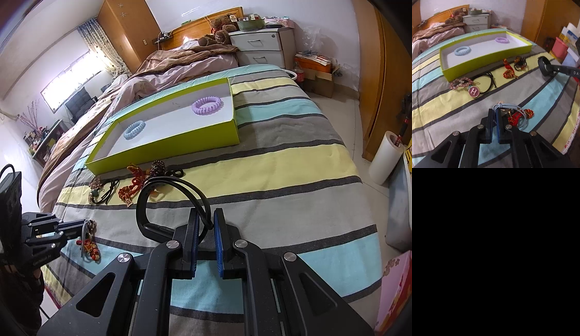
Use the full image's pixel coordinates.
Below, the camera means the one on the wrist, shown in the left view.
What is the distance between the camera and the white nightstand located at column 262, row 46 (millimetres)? About 787mm from the camera.
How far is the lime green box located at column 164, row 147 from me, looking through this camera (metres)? 0.191m, roughly.
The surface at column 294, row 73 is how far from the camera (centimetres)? Roughly 76.1cm from the viewpoint.
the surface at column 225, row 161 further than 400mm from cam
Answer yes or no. no
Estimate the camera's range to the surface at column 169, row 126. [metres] Around 0.261m.
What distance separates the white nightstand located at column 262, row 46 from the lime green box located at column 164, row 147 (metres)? About 1.132m apart.
